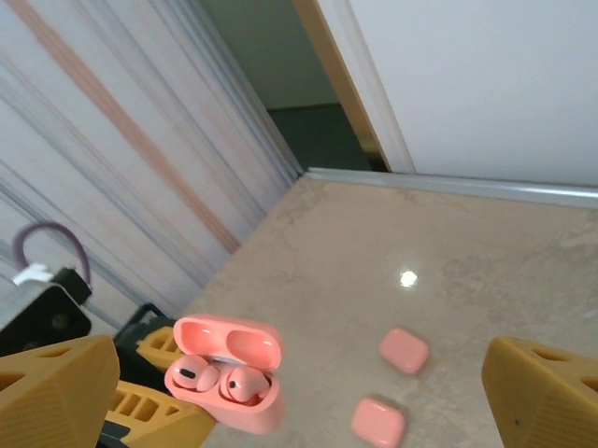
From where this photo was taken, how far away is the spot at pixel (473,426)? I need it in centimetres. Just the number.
38.1
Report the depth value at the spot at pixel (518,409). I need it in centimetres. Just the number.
8.0
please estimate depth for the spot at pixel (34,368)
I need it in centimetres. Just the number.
7.4
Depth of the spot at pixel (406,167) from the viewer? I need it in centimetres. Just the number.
81.2
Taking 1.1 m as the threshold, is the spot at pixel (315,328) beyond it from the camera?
no
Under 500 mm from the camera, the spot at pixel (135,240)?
no
